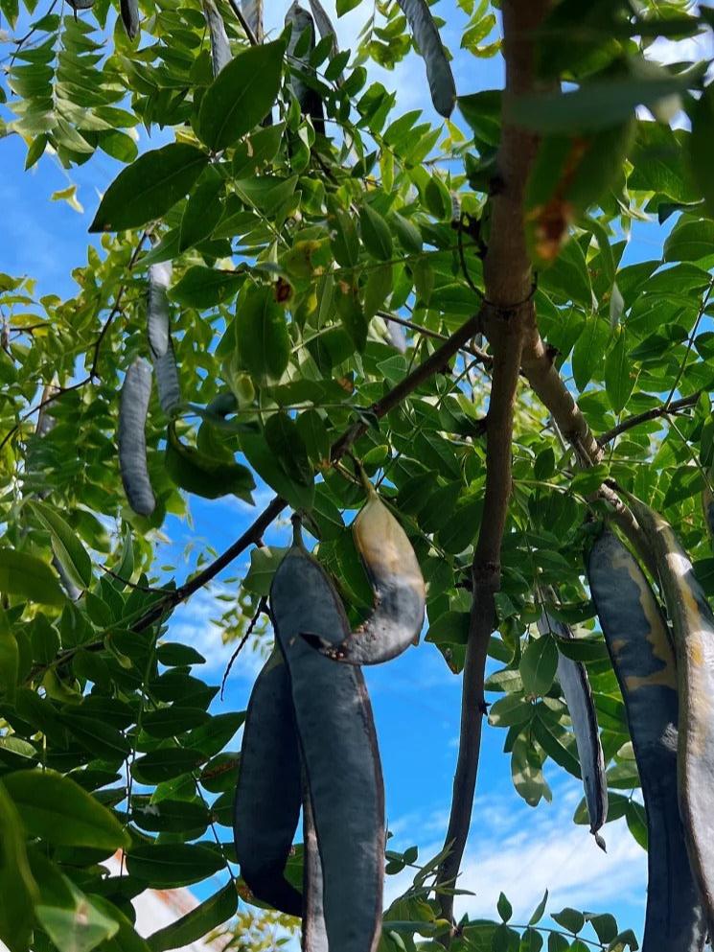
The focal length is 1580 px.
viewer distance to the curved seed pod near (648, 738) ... 23.2 inches
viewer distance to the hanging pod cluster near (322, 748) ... 20.6 inches
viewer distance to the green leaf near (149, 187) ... 23.1 inches
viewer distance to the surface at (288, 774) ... 22.8 inches
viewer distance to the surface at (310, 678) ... 21.1 inches
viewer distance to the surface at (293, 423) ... 23.2 inches
